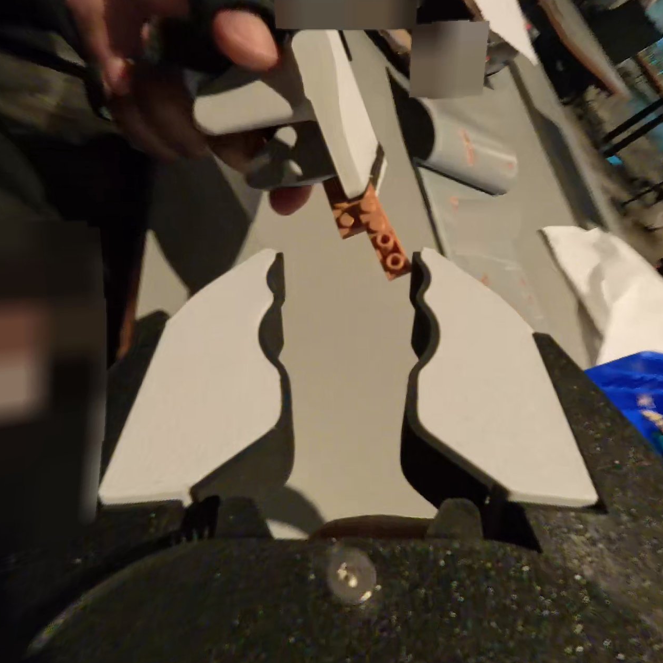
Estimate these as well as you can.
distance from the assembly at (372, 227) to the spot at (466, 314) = 4.6 cm
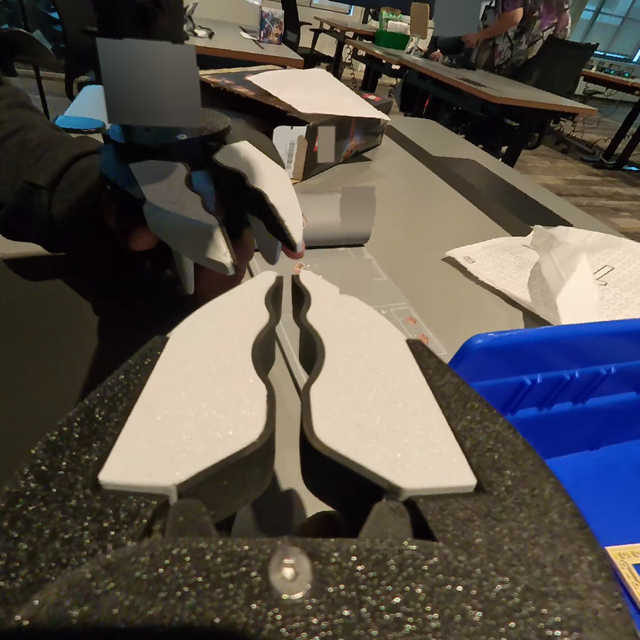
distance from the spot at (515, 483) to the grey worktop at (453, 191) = 58.4 cm
